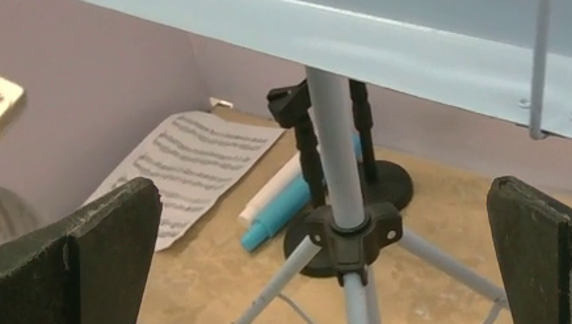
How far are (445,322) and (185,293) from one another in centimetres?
31.0

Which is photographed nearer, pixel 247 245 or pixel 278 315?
pixel 278 315

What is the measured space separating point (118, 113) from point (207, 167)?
7.16 inches

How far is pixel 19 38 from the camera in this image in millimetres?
801

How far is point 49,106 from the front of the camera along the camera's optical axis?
0.860 m

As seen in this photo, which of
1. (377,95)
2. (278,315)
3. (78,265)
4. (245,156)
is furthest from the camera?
(245,156)

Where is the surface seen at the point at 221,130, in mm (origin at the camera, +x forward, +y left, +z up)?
(987, 109, 55)

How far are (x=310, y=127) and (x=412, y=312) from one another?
0.751 feet

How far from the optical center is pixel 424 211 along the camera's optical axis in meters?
0.737

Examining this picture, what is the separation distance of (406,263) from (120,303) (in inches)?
23.03

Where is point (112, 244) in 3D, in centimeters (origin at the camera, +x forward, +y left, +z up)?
(12.2, 3.6, -1.7)

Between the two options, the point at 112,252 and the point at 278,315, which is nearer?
the point at 112,252

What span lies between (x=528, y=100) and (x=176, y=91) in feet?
3.108

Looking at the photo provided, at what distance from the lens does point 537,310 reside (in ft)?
0.378

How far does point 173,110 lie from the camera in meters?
1.049

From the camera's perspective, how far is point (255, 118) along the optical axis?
1.013 m

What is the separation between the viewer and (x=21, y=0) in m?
0.790

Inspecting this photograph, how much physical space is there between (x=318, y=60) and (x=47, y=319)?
0.368ft

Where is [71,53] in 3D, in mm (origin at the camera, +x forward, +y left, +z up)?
(867, 319, 164)

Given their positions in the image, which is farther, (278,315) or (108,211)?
(278,315)

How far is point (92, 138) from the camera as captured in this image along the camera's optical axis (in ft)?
3.044

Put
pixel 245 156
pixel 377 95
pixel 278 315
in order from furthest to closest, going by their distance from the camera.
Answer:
pixel 245 156 → pixel 377 95 → pixel 278 315

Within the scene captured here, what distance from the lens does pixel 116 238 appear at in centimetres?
12.4
